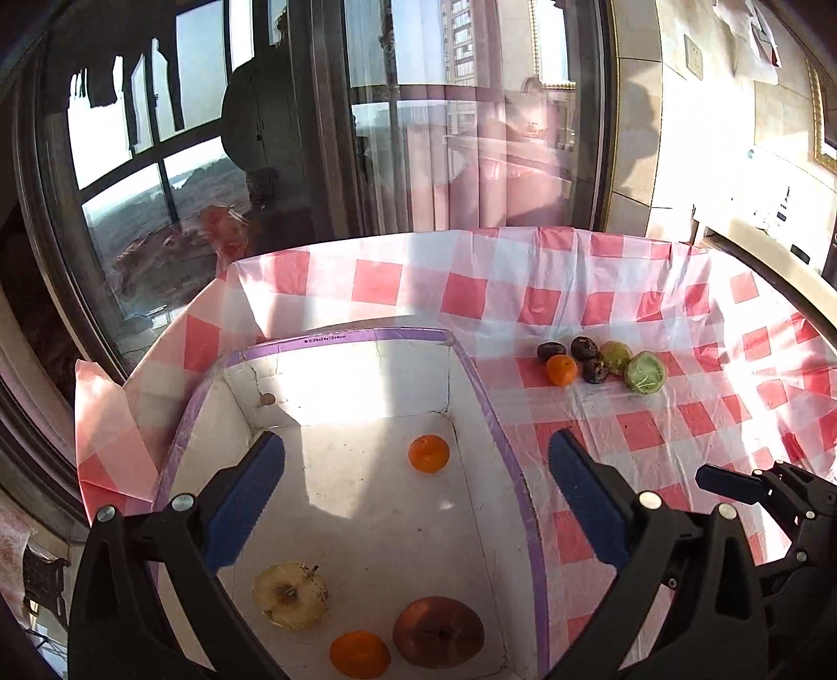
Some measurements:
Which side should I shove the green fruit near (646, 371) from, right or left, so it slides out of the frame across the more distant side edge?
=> right
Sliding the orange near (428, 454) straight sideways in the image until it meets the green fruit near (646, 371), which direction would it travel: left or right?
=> right
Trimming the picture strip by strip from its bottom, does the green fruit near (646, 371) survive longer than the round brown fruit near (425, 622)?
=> yes
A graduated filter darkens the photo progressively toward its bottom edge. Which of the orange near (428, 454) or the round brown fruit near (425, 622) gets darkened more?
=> the round brown fruit
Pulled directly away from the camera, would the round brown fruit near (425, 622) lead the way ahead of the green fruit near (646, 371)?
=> no
